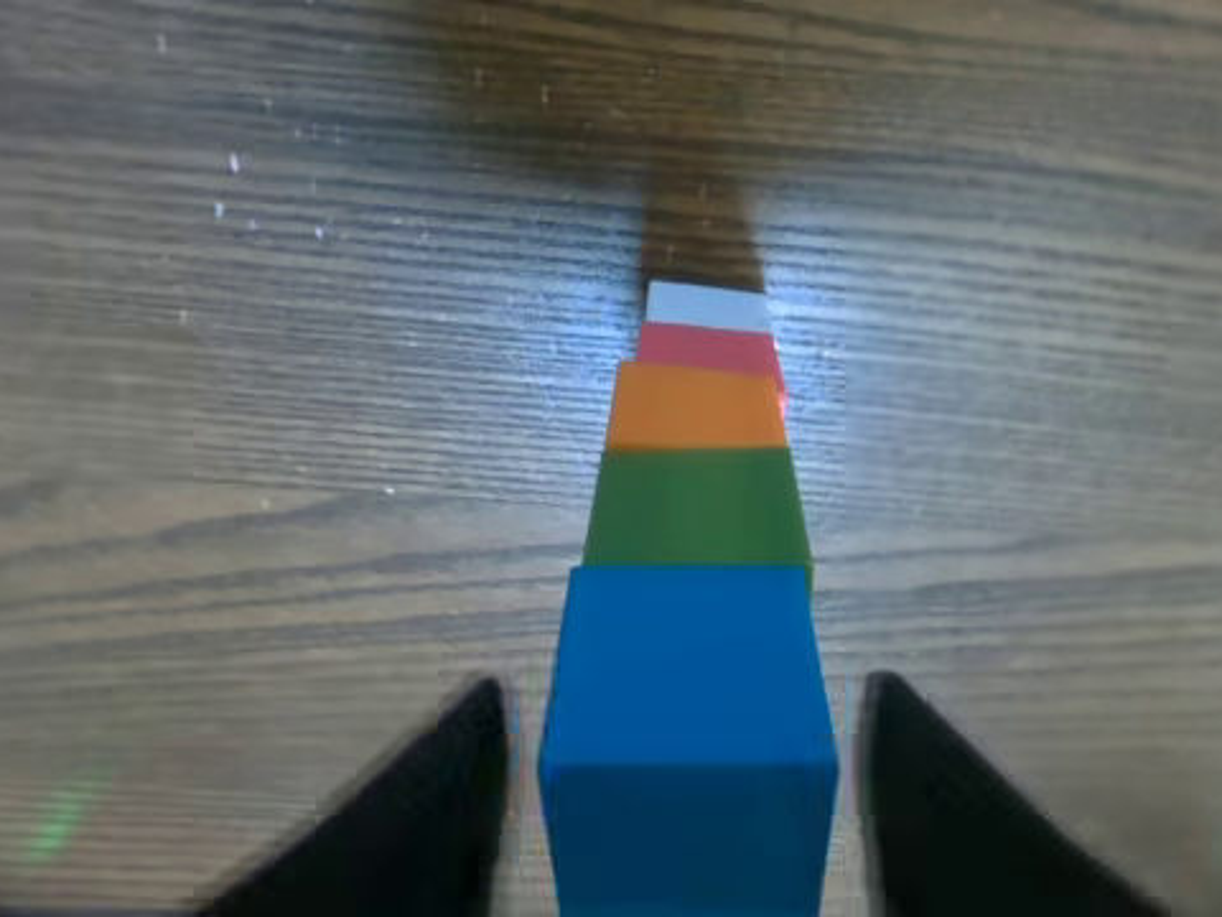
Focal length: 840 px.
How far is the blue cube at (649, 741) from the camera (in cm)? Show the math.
Real span ~ 2.5 cm
Endpoints: (543, 741), (831, 741)
Span in the image = 831 - 543 = 288 px
Depth = focal length * real span / span in the image = 840 * 2.5 / 288 = 7.3 cm
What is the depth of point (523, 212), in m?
0.17
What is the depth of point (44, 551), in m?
0.22
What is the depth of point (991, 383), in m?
0.19
